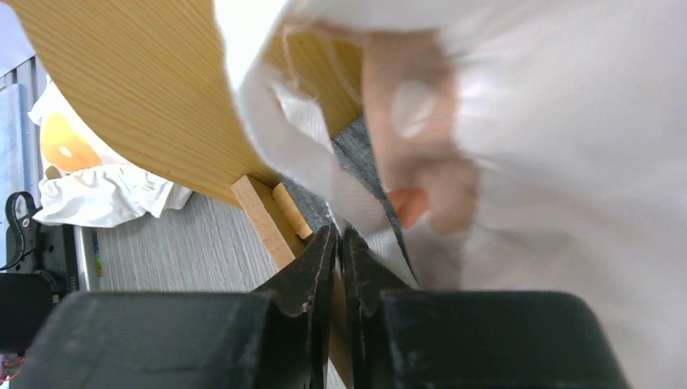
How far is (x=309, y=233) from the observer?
6.56 inches

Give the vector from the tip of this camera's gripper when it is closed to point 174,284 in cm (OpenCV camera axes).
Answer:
(-13.4, 5.4, 12.9)

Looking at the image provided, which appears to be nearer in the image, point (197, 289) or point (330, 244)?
point (330, 244)

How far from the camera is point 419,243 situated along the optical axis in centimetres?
12.8

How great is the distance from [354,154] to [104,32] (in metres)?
0.11

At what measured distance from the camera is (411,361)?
0.102 ft

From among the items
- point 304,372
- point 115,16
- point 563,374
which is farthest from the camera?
point 115,16

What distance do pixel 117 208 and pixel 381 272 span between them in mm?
276

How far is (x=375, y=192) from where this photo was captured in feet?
0.53

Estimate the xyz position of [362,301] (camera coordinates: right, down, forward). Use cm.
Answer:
(0.3, 2.1, 7.1)

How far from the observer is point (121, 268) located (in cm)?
29.9

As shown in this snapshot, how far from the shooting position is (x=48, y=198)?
11.59 inches

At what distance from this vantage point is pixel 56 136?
0.27 meters

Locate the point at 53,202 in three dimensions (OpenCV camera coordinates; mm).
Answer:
(-244, 5, 290)

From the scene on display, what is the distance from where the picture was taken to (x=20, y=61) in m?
0.42

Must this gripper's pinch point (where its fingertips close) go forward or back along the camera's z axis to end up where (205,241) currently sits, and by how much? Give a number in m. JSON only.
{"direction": "forward", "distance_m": 0.131}

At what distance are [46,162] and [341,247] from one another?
310 mm

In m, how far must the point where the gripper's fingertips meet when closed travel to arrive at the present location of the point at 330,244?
0.03

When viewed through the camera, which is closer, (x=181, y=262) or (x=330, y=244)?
(x=330, y=244)

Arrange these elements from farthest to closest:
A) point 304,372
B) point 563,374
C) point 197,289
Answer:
point 197,289 → point 304,372 → point 563,374

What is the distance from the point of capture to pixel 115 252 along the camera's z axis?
1.002 ft

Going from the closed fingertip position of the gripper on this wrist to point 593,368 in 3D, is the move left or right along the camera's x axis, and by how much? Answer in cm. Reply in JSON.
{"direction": "right", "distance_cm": 2.5}

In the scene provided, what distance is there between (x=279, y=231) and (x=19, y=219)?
1.038 ft

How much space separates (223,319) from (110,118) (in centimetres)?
10.1

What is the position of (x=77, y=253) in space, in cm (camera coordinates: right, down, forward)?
(-24.5, 5.2, 31.7)

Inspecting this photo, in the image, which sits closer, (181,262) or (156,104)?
(156,104)
